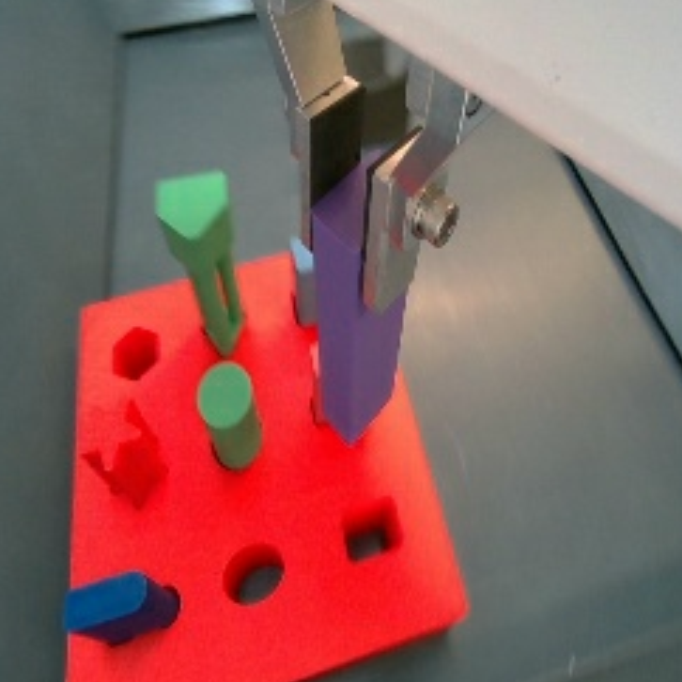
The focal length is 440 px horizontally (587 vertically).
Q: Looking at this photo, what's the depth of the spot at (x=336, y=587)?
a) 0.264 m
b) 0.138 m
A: a)
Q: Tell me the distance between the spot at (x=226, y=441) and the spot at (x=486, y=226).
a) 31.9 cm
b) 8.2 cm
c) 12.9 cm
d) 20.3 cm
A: a)
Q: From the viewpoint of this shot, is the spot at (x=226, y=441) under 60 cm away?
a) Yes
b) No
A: a)
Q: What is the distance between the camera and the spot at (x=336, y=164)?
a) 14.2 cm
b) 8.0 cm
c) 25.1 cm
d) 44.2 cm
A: a)
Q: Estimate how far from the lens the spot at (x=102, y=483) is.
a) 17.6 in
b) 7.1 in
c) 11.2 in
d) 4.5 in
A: c)
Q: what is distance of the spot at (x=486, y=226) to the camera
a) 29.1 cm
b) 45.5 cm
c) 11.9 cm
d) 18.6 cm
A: b)
